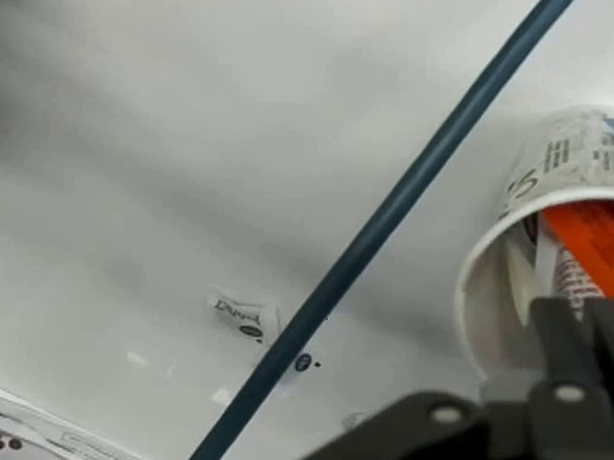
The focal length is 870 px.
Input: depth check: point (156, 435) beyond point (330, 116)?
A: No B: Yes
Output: B
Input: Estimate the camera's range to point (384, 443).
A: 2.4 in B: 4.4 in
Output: B
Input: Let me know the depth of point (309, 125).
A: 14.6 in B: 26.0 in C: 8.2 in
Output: A
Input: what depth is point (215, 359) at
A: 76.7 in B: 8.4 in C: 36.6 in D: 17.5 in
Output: D
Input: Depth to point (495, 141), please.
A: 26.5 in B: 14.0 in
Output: B
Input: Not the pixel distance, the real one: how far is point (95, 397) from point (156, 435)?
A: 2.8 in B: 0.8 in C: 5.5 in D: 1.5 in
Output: D
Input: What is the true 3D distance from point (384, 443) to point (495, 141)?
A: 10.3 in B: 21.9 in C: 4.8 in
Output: A
